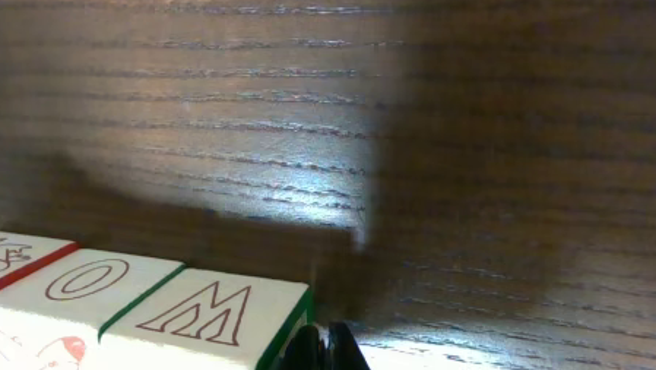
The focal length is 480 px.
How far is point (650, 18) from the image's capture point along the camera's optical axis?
0.243 feet

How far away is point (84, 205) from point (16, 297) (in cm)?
2.9

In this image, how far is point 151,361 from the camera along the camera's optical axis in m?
0.08

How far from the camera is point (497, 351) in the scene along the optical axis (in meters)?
0.10

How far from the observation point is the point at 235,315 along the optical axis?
9.1 centimetres

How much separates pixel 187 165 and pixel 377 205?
4.3 cm

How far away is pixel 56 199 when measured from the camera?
0.12 meters

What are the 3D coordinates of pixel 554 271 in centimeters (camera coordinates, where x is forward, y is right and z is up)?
(8.8, 4.2, -1.6)

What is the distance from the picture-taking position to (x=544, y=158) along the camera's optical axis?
83 millimetres

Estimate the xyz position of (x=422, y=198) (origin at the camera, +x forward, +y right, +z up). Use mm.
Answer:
(91, 18, -3)

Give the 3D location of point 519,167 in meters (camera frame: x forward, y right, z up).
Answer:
(0.085, 0.034, 0.003)

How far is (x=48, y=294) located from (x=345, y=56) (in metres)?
0.08

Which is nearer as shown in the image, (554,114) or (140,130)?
(554,114)

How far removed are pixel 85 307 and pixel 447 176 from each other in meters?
0.07

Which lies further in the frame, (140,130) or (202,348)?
(140,130)

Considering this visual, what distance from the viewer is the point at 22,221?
12.2 cm

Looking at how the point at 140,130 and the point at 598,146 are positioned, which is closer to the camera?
the point at 598,146

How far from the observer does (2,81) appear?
11.3cm

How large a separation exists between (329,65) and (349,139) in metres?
0.01

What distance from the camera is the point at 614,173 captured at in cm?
8.1

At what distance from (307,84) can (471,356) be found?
6.4cm
